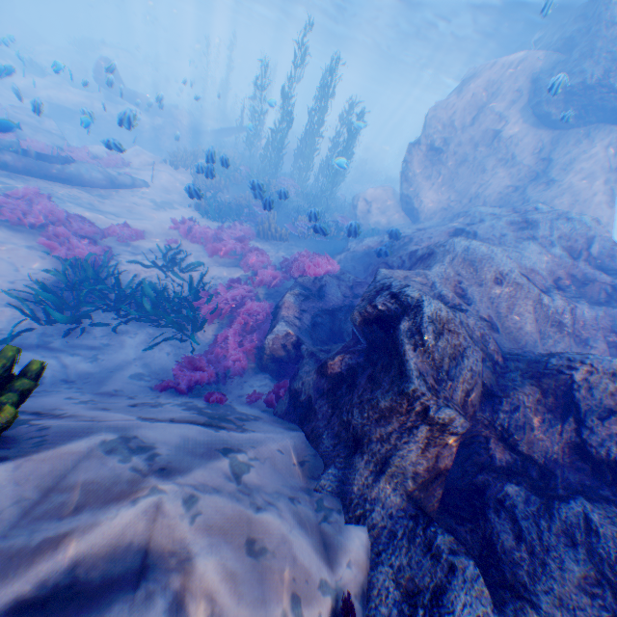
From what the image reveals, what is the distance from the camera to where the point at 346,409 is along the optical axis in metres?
4.32

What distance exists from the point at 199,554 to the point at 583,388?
4.87 m

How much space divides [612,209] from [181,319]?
55.8ft

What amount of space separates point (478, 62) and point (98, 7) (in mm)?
58914

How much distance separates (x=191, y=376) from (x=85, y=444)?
3.51m

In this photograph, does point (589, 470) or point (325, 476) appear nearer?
point (325, 476)

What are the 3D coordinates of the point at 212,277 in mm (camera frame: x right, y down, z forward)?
(-2896, -946, 9312)

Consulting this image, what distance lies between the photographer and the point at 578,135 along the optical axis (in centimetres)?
1280

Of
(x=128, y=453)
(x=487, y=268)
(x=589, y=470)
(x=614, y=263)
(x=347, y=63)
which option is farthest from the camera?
(x=347, y=63)

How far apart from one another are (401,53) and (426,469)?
131 ft

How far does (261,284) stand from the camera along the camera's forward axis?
31.3 ft

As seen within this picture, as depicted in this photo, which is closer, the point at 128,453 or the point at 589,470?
the point at 128,453

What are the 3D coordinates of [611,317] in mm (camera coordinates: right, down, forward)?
(7344, 222, 7473)

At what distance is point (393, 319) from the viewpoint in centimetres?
455

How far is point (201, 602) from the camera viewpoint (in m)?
1.82

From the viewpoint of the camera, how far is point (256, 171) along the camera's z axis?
59.3 ft

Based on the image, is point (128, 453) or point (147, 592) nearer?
point (147, 592)

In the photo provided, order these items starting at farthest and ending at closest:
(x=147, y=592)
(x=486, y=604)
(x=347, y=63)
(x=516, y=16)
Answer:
(x=347, y=63)
(x=516, y=16)
(x=486, y=604)
(x=147, y=592)

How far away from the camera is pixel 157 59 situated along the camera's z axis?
137 feet

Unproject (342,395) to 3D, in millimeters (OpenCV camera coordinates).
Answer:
(524, 1337, 4727)

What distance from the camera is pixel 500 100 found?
1434cm

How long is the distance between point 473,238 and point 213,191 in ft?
42.8

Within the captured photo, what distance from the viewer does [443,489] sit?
159 inches
